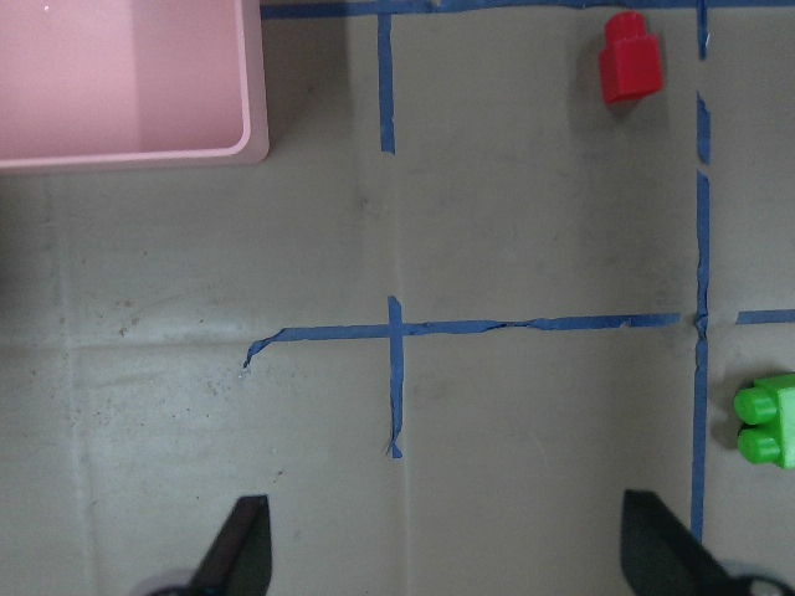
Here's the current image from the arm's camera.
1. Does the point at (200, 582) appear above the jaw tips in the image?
no
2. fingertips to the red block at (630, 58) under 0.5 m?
yes
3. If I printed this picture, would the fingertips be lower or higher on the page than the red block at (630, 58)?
lower
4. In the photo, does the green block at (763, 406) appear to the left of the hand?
no
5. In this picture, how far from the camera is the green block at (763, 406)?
0.428 m
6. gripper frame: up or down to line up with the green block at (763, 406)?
down
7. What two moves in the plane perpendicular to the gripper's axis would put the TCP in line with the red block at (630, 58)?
right 0.146 m; up 0.201 m
